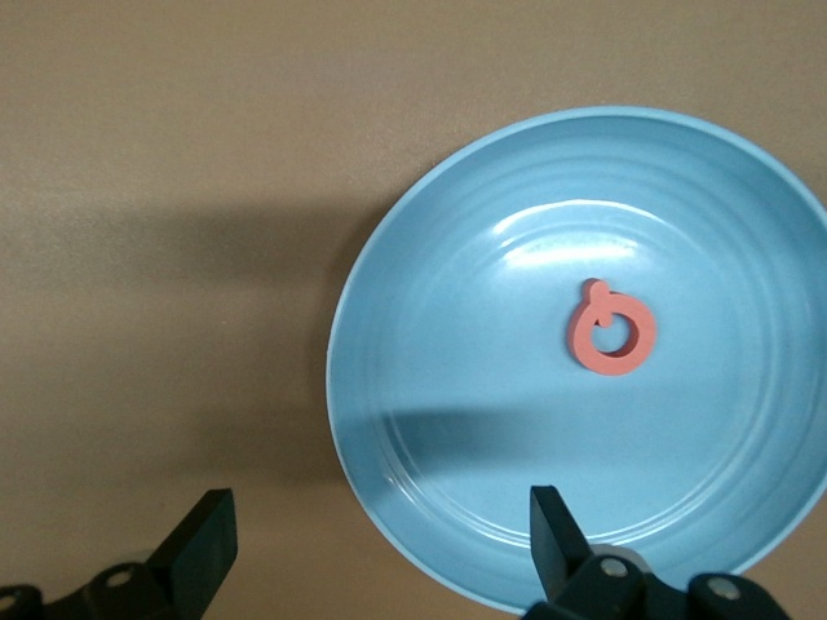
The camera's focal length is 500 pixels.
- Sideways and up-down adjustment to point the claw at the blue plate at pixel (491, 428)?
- 1.7 inches right, 0.2 inches up
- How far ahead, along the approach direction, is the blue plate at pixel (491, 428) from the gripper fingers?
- 1.8 inches
